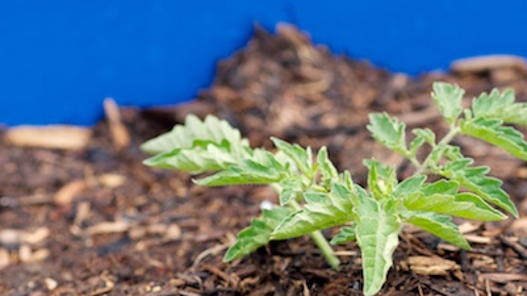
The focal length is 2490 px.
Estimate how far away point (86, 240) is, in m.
0.817
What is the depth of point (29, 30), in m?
0.880
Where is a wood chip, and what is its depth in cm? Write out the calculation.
Position in the image: (49, 138)
Opposite edges: (3, 137), (91, 138)
Apparent span = sqrt((91 - 3)^2 + (138 - 137)^2) = 88 px
Physical span ≈ 3.1 cm
Distance from the camera = focal length * physical span / apparent span = 2490 * 3.1 / 88 = 87.7 cm
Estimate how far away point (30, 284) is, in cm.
78.0
